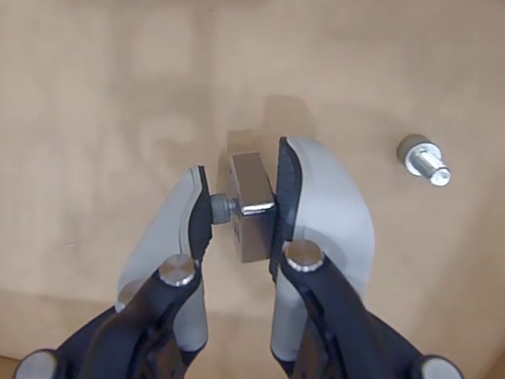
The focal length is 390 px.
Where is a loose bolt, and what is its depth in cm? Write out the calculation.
Location: (423, 159)
Endpoints: (401, 142), (449, 179)
Size in pixels = sqrt((449 - 401)^2 + (179 - 142)^2) = 61 px
Real size: about 2.0 cm
Depth = focal length * real size / size in pixels = 390 * 2.0 / 61 = 12.8 cm
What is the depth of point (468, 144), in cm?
13.6
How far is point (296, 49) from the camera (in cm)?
12.4
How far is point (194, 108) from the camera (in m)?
0.131
